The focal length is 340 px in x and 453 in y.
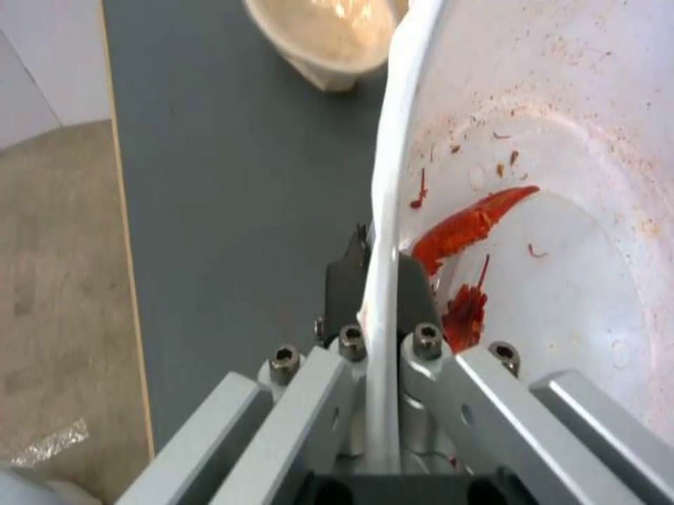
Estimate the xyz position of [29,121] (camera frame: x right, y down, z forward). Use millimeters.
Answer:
(-1117, -352, 1226)

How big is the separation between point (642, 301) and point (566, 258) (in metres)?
0.043

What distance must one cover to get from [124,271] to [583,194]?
123.5 cm

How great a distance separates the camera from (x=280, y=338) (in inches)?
12.68

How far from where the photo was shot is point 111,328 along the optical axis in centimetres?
102.5

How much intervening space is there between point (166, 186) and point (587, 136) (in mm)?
373

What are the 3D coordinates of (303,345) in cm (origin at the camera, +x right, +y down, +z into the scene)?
(-3.2, 6.7, 32.1)

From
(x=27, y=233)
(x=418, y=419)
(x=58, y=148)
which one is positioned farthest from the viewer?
(x=58, y=148)

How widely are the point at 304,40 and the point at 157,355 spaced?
13.12 inches

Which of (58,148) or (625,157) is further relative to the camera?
(58,148)

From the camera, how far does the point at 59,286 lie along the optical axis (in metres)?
1.059

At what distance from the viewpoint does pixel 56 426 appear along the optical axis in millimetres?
915

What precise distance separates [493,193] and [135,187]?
1.178 ft

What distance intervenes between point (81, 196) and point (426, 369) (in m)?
1.437

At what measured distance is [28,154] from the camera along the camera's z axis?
1.228 meters

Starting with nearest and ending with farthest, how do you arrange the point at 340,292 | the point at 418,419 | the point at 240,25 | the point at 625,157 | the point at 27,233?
the point at 418,419 → the point at 340,292 → the point at 625,157 → the point at 240,25 → the point at 27,233

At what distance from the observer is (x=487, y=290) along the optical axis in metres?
0.166

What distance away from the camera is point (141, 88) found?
423 millimetres

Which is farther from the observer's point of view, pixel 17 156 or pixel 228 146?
pixel 17 156

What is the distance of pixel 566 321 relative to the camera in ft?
0.549

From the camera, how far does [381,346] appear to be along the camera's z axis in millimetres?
96

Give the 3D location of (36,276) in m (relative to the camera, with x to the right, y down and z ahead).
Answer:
(-0.947, 0.061, 1.064)
